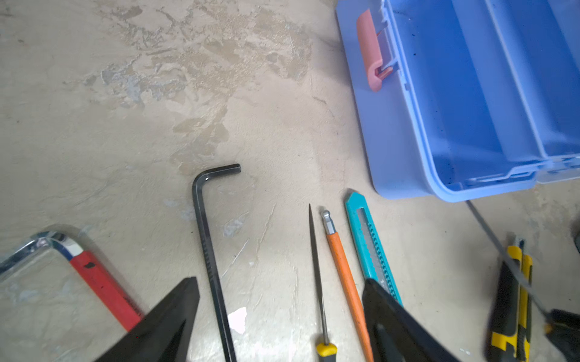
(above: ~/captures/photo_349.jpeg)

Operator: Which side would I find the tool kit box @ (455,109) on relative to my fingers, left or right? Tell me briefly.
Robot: Right!
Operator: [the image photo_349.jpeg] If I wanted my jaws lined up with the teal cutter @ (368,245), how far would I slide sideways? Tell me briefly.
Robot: 9.3 cm right, approximately.
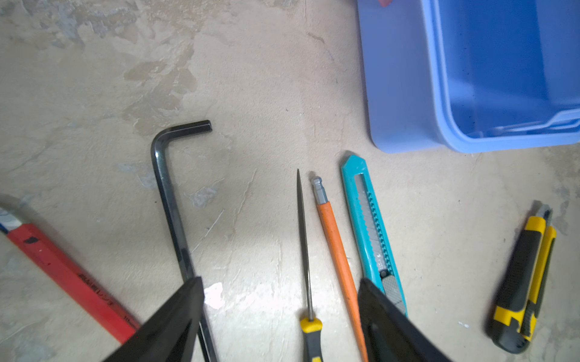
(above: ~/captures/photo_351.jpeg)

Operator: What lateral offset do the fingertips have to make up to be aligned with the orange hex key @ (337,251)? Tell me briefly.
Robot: Should be 5.1 cm right.
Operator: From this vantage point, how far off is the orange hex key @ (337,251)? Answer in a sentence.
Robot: The camera is 16.8 cm from the orange hex key @ (337,251).
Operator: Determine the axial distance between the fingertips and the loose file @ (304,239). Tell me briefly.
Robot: About 6.8 cm along the axis.
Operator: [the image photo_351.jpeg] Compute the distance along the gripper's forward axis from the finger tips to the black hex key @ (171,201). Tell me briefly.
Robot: 6.2 cm in the pointing direction.
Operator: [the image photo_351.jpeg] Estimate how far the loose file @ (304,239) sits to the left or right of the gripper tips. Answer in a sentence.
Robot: It comes to 2.3 cm right.
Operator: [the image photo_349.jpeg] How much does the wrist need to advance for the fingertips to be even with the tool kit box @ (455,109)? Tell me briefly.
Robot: 20.3 cm in the pointing direction.
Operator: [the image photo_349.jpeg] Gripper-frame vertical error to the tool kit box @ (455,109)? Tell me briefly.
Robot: Should be 4.2 cm up.
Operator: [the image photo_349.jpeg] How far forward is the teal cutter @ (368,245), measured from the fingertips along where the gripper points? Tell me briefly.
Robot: 9.1 cm along the approach axis.
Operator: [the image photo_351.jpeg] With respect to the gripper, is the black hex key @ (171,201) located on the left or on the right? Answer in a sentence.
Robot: Pretty sure it's left.
